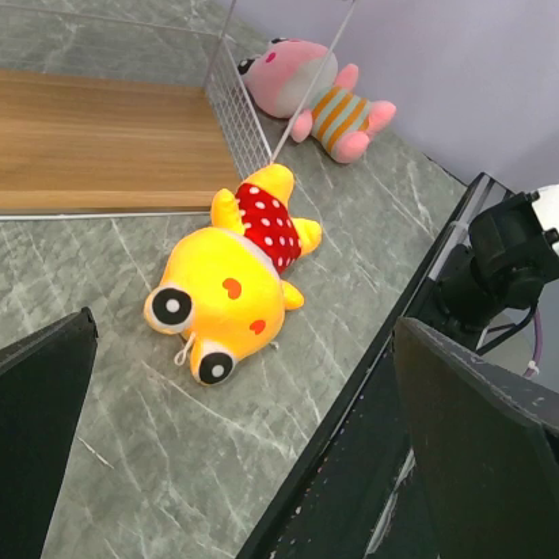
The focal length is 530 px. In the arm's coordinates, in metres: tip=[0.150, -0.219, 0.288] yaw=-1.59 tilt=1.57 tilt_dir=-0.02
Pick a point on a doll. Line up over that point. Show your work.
Doll: at (232, 281)
Where the gripper would land: (107, 536)
Offset right in the picture ≈ 0.049 m
Offset up in the picture ≈ 0.165 m
Picture right, in the arm's axes = (cos(yaw), sin(yaw)) = (cos(-1.59), sin(-1.59)) = (-0.019, -1.000)
Picture up, in the arm's axes = (-sin(yaw), cos(yaw)) = (1.000, -0.019)
Move = offset right × picture right + offset up × picture up = 0.049 × (-0.019, -1.000) + 0.165 × (1.000, -0.019) = (0.164, -0.052) m
Target = tip + move = (0.150, -0.219) + (0.164, -0.052) = (0.314, -0.271) m
Length of the move = √(0.164² + (-0.052)²) = 0.172 m
Lined up before moving (within 0.02 m)? 0.172 ≥ 0.02, so no
